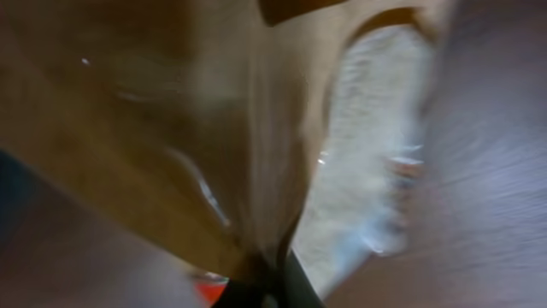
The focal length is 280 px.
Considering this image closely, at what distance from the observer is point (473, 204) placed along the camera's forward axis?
186mm

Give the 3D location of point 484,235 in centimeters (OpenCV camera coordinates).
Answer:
(15.1, 5.8, 19.4)

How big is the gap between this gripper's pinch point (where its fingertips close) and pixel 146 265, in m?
0.248

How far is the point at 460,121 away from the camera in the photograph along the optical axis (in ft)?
0.542

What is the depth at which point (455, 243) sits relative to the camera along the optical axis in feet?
0.661

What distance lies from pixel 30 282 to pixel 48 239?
0.355ft

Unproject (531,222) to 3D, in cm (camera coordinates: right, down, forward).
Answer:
(17.3, 4.6, 18.3)

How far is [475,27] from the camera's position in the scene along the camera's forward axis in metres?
0.143

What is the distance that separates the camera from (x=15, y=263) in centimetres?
34.3

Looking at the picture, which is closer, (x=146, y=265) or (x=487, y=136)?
(x=487, y=136)

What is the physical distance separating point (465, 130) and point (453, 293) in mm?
142

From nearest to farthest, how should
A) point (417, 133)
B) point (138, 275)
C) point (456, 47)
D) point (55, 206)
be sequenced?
point (456, 47) < point (417, 133) < point (55, 206) < point (138, 275)

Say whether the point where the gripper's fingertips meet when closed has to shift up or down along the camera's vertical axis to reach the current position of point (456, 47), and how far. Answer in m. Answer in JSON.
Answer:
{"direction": "up", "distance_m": 0.092}

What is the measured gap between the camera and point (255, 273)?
7.1cm

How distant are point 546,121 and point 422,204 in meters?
0.082

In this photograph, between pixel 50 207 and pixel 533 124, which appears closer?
pixel 533 124

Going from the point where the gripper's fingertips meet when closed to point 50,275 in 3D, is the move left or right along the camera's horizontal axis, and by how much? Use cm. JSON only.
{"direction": "left", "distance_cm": 27.1}

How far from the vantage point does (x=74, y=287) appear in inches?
13.34

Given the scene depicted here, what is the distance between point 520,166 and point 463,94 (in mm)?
61

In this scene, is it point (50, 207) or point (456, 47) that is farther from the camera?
point (50, 207)

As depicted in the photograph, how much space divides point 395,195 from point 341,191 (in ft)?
0.129

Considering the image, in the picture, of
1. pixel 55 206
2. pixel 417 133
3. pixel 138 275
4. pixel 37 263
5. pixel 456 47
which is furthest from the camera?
pixel 37 263

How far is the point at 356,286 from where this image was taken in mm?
240

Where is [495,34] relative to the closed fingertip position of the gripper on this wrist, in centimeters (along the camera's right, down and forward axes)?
(11.7, -9.7, 4.8)

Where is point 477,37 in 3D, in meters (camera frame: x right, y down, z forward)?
(0.109, -0.061, 0.145)

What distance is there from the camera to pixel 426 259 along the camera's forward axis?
0.213 meters

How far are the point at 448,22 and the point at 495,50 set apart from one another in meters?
0.029
